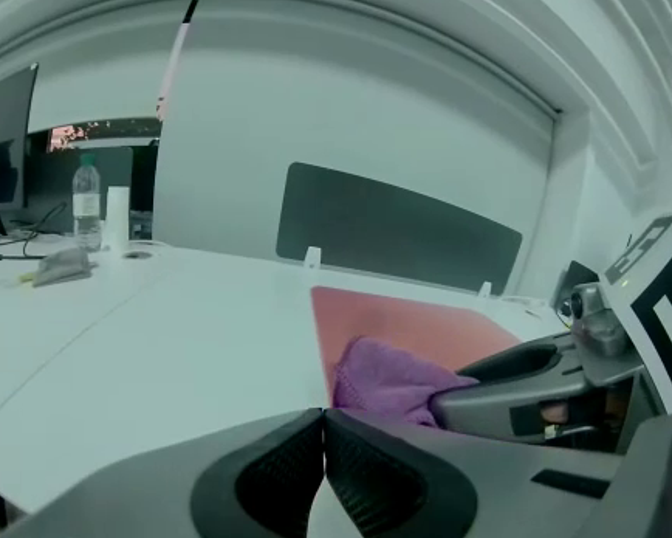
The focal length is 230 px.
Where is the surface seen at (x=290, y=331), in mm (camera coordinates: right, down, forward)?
(-57, 78, 282)

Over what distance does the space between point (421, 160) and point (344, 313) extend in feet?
2.52

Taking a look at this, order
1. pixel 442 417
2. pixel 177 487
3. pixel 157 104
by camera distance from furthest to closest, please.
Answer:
pixel 157 104 > pixel 442 417 > pixel 177 487

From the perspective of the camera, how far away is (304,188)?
1.793 feet

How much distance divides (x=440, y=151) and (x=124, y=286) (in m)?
1.06

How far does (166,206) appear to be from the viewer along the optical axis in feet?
2.38

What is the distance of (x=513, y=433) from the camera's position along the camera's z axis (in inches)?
3.77

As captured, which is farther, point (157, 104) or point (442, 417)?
point (157, 104)

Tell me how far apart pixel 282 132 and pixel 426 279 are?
67.7 centimetres

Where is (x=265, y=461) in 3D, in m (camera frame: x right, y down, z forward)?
(-0.022, 0.060, 0.057)

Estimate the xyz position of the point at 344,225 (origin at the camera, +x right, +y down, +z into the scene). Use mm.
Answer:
(22, -110, 590)

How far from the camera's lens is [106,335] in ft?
0.57

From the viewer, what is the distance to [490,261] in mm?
710

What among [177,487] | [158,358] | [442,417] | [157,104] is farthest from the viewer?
[157,104]

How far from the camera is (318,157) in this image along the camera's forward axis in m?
0.79

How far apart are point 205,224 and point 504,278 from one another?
1081 mm

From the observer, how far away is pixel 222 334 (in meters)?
0.24

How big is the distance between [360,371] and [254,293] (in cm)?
27.2

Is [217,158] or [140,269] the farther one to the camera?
[217,158]

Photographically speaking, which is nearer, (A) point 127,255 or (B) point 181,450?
(B) point 181,450

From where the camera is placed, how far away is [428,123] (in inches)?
32.46

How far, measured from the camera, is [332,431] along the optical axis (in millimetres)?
88

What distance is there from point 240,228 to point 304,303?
1.799ft
